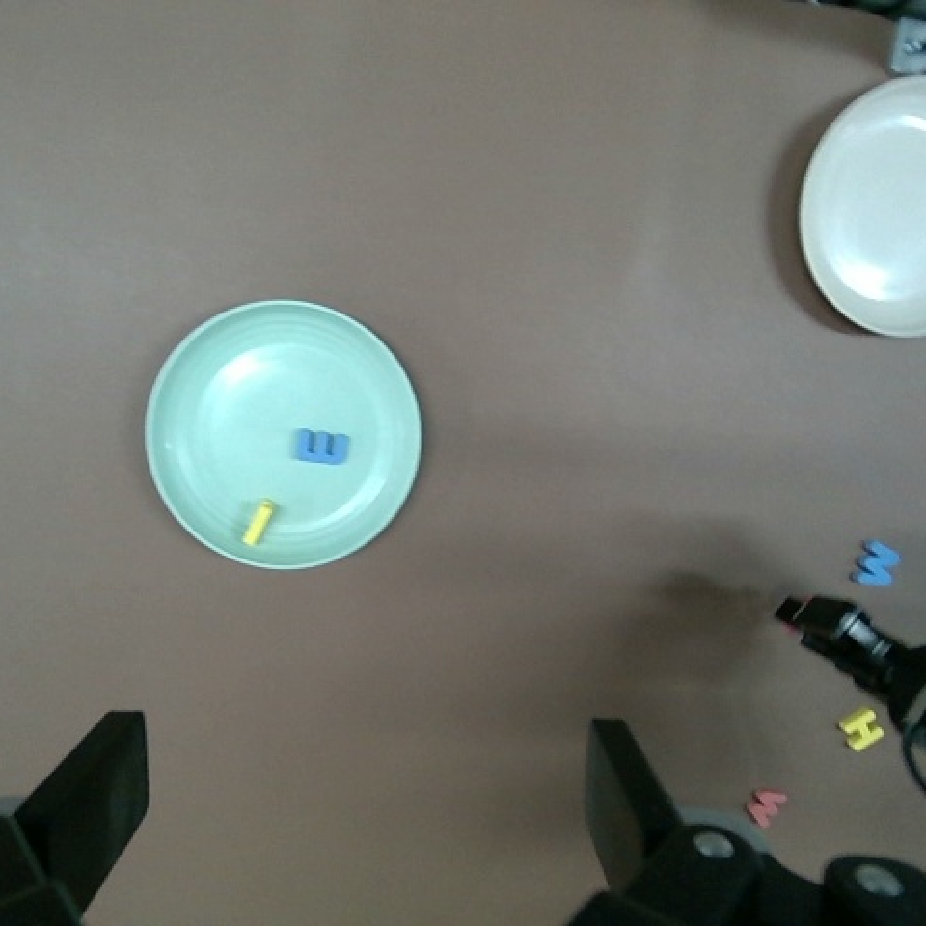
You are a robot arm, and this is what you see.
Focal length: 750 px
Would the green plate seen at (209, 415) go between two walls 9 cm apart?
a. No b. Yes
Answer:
a. No
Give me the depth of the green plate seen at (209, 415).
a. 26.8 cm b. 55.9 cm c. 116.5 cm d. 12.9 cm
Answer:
b. 55.9 cm
